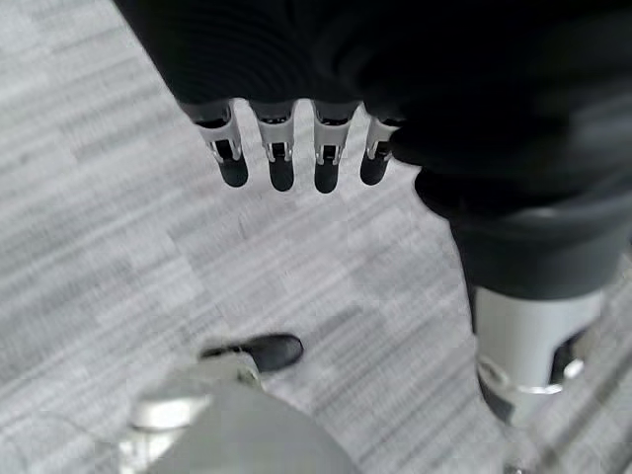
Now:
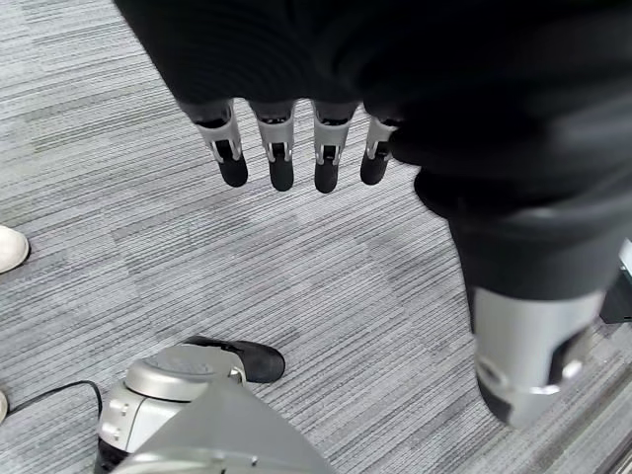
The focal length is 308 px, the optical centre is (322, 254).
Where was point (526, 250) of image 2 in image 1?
on the gripper
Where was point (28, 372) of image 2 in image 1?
[116, 377]
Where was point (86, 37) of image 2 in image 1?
[103, 38]
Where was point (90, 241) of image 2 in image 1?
[150, 244]
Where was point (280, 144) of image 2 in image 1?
on the gripper
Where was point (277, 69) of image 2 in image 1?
on the gripper
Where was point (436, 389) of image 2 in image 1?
hidden
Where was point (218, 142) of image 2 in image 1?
on the gripper
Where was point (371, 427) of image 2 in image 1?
[443, 390]
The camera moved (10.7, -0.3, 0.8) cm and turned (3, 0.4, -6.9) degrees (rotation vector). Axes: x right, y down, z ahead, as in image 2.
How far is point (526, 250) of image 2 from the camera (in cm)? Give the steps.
In image 1: it moves with the camera, so can't triangulate
Depth ≈ 5.1 cm
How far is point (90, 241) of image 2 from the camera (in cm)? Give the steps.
In image 1: (150, 244)
Lens distortion: small
Corrected for the turn = (150, 244) rotated by (-3, -0.4, 6.9) degrees = (149, 239)
Shift in x = 149 − 90 = 59 px
Pixels from centre = 149 − 322 = -173 px
Depth = (focal length × move right − pixels from centre × move ahead) ÷ shift = (308 × 10.7 − (-173) × 0.8) ÷ 59 = (3295.6 − (-138.4)) ÷ 59 = 3434 ÷ 59 = 58.2 cm
